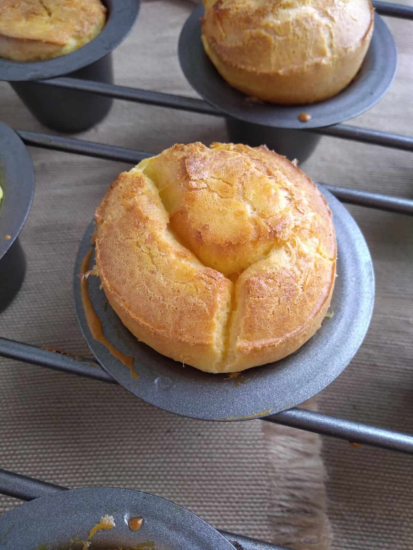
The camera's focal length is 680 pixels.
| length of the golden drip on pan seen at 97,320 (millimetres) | 46 |
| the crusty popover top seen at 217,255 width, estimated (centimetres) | 8.3 |
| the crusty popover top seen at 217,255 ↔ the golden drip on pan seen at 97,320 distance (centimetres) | 5.2 |
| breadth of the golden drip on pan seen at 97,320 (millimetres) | 4 |
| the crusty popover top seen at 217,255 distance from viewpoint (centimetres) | 22.6 |
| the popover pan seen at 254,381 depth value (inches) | 9.0 |
